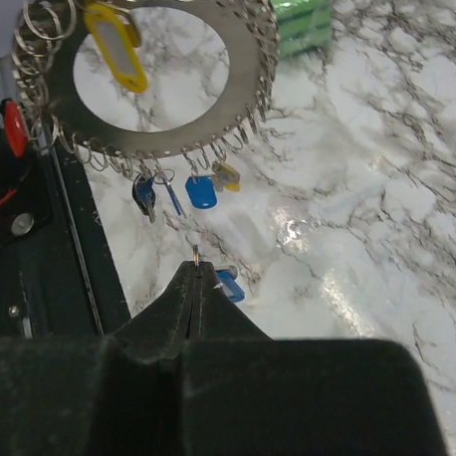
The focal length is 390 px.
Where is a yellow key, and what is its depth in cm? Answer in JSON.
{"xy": [114, 40], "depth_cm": 17.8}
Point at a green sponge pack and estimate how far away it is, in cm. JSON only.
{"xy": [301, 3], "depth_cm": 38.6}
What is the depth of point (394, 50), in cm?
39.7
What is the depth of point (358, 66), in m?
0.403
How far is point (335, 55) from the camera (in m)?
0.421
